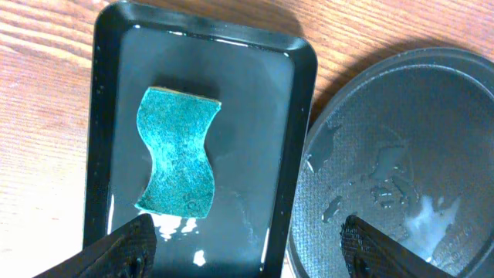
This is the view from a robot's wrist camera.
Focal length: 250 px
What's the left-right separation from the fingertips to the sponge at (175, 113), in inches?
Close to 2.5 inches to the left.
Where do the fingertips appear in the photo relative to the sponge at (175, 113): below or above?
The fingertips appear below the sponge at (175, 113) in the photo.
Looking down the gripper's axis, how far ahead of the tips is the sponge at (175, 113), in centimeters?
I'd say 13.6 centimeters.
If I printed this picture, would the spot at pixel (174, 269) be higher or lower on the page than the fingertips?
In the picture, the spot at pixel (174, 269) appears lower than the fingertips.
